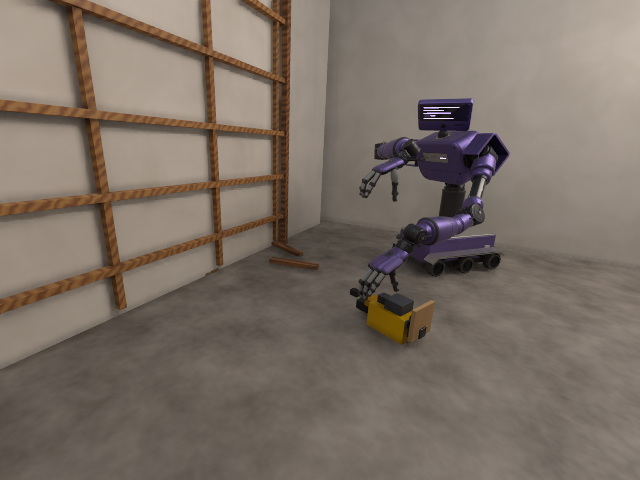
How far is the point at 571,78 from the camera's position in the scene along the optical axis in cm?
253.7

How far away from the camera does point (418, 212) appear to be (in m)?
3.329

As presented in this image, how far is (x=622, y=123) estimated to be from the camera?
247.1cm

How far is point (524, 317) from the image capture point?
1.763 meters

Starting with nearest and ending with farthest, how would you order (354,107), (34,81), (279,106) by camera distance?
(34,81), (279,106), (354,107)

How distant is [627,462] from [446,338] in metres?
0.692

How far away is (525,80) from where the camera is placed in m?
2.667

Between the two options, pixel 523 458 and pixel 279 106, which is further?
pixel 279 106

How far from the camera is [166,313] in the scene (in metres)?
1.633

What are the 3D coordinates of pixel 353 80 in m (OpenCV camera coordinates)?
(0.357, -1.700, 3.287)

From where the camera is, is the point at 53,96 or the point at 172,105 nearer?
the point at 53,96

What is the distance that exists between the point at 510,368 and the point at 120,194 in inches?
75.55

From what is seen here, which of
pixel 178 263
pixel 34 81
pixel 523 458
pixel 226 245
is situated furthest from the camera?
pixel 226 245

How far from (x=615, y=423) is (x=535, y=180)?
7.516ft

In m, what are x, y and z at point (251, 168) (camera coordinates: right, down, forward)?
(-0.525, -0.548, 2.364)

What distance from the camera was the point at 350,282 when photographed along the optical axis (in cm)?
211.2

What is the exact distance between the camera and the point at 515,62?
266.7cm

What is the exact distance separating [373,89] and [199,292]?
8.718ft

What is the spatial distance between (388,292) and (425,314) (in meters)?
0.576

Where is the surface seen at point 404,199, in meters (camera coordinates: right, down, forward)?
(0.921, -0.441, 3.360)

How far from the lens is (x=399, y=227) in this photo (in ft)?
11.347

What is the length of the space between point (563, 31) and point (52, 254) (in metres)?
3.740

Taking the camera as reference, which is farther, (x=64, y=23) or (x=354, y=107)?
(x=354, y=107)
